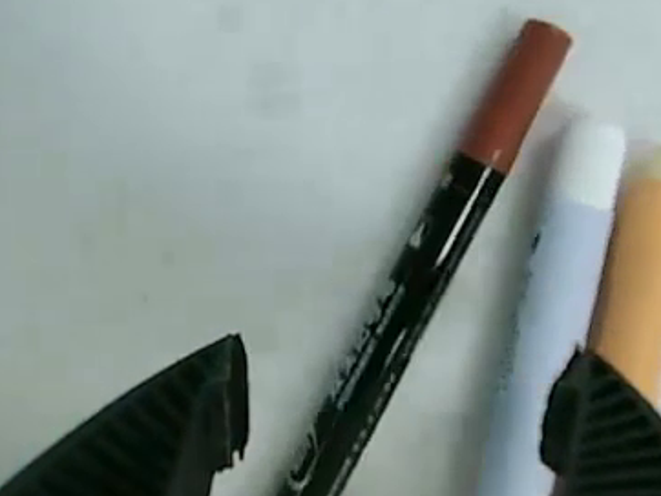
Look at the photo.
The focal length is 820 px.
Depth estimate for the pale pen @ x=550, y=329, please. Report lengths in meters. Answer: Somewhere near 0.159 m.
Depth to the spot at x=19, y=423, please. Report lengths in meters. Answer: Approximately 0.182 m.
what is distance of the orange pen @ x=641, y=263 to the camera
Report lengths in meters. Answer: About 0.157 m.
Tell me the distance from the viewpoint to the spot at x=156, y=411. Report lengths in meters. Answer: The depth is 0.112 m.
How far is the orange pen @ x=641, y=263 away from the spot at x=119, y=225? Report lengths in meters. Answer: Best guess: 0.106 m.
